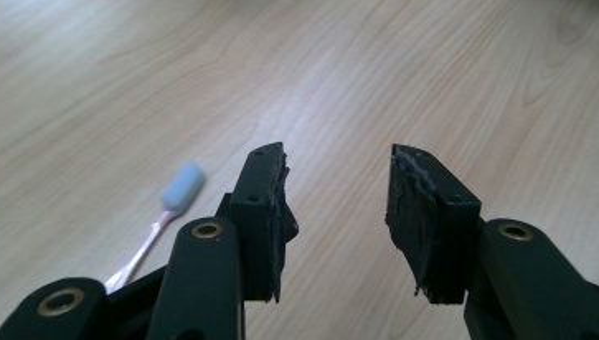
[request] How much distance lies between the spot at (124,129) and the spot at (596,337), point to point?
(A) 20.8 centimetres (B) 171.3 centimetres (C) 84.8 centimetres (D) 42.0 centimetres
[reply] A
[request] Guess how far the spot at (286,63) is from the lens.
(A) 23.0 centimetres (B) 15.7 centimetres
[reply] A
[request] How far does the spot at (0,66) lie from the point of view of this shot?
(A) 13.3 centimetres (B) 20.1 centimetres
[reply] B
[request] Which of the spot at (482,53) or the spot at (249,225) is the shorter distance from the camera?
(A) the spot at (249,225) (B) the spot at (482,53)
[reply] A
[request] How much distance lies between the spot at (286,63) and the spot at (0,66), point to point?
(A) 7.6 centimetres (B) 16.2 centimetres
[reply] B
